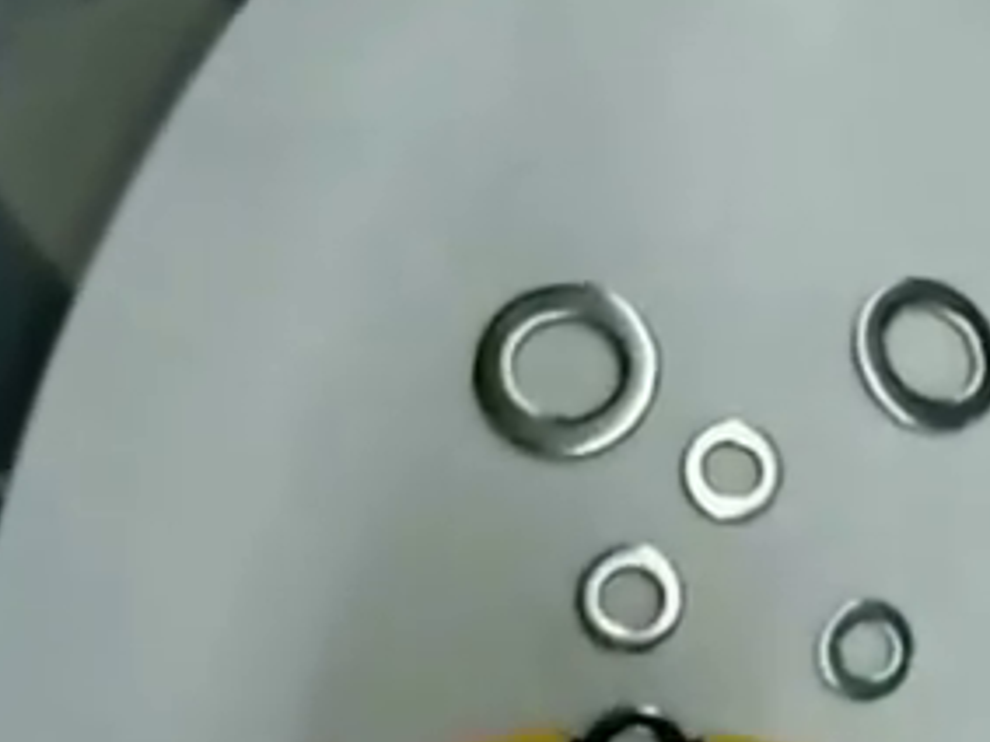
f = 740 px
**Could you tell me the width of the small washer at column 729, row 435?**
0.7 inches

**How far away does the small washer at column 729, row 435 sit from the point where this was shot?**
5.5 inches

